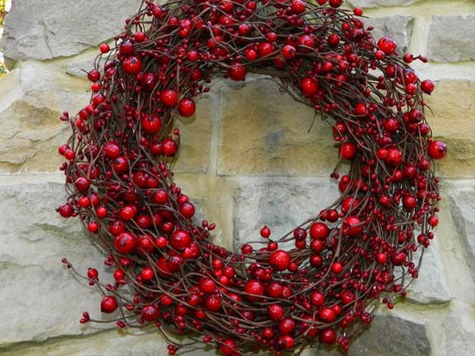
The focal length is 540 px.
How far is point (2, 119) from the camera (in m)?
0.728
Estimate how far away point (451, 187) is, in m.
0.734
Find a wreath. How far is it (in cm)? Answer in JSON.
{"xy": [307, 69], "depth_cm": 67.4}
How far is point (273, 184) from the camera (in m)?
0.751
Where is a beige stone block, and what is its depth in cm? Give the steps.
Pixel: (271, 133)
Edges: (221, 112), (337, 162)
Size in the image = sqrt((337 - 221)**2 + (162 - 112)**2) = 126 px
Real size ~ 17.9 cm
Distance = focal length * real size / size in the image = 540 * 17.9 / 126 = 76.7 cm
